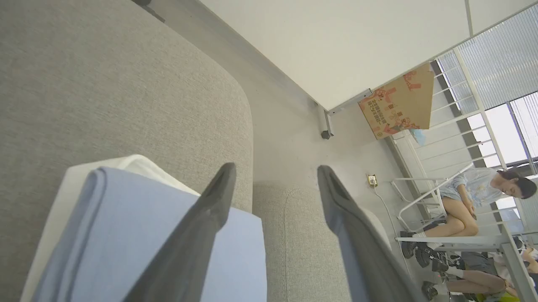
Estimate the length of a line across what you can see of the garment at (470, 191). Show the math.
True span ≈ 30.6 cm
Opposite edges: (465, 171), (475, 206)
Span in pixels = √((475 − 465)² + (206 − 171)²) = 36 px
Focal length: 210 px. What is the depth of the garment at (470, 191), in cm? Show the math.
Depth = focal length × true span / span in pixels = 210 × 30.6 / 36 = 178.5 cm
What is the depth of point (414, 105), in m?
1.931
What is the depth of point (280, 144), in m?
0.984
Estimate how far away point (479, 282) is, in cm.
151.3
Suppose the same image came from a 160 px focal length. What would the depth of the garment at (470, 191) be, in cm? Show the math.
Depth = focal length × true span / span in pixels = 160 × 30.6 / 36 = 136.0 cm
